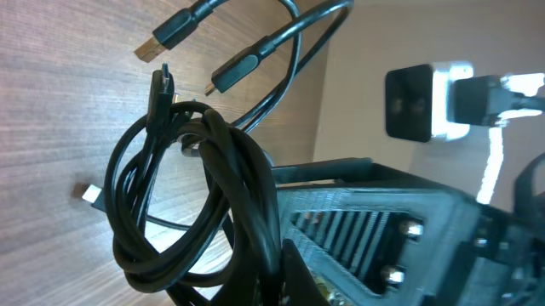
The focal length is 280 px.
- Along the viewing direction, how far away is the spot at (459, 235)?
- Looks like 4.3 in.
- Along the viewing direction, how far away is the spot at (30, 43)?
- Looks like 7.4 in.
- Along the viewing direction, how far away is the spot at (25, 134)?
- Looks like 7.7 in.
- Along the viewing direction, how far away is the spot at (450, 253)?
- Looks like 4.3 in.
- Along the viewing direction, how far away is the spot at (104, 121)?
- Looks like 9.7 in.
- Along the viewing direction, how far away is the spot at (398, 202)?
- Looks like 4.3 in.
